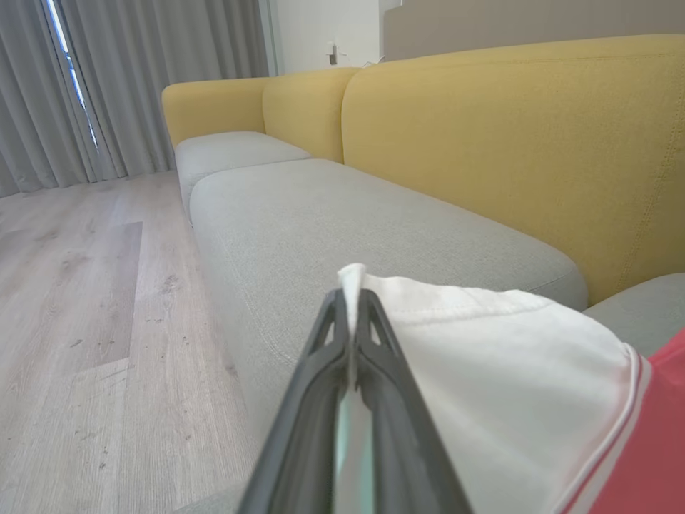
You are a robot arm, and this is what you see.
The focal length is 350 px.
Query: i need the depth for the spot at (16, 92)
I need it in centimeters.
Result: I'd estimate 249.6 centimeters.
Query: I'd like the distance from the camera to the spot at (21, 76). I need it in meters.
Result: Looks like 2.457 meters.
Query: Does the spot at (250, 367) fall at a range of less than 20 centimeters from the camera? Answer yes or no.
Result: No
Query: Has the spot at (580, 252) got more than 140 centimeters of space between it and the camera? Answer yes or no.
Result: No
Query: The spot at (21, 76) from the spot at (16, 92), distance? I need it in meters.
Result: About 0.128 meters apart.
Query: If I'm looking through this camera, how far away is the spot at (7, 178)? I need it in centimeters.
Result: Its depth is about 264.8 centimeters.
